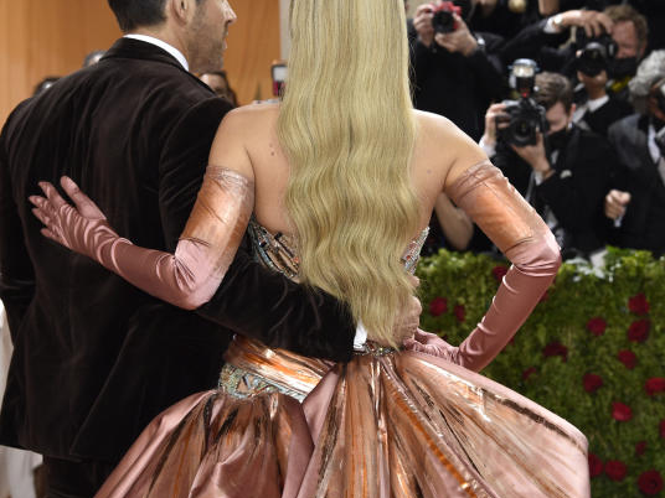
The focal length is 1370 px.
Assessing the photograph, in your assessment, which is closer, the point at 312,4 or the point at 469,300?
the point at 312,4

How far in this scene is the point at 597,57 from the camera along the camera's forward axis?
18.7 ft

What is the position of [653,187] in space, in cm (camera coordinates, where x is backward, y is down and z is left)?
(-533, -24, -127)

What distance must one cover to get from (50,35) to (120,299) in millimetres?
9762

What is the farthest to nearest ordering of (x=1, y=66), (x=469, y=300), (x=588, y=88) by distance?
(x=1, y=66)
(x=588, y=88)
(x=469, y=300)

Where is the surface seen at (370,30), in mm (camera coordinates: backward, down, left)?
(-2396, -384, -67)

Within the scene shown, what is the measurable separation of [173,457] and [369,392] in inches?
15.0

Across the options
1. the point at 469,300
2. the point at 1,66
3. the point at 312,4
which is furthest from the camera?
the point at 1,66

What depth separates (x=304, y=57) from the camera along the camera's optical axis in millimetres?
2424

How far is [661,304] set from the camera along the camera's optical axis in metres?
4.82

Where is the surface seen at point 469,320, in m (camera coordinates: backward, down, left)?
(-4.91, 0.26, -0.49)

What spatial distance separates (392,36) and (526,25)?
407 centimetres

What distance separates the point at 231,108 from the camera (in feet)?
8.70

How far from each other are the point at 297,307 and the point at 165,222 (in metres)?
0.32

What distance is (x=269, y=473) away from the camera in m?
2.48

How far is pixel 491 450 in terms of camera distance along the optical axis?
246cm

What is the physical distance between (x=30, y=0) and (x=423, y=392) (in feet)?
32.4

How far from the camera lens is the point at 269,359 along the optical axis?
2.59 m

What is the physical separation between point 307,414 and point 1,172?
0.88 meters

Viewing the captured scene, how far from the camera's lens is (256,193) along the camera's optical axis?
8.31ft

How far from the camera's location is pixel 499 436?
2.49m

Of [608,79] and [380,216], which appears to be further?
[608,79]

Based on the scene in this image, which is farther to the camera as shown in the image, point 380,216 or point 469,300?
point 469,300
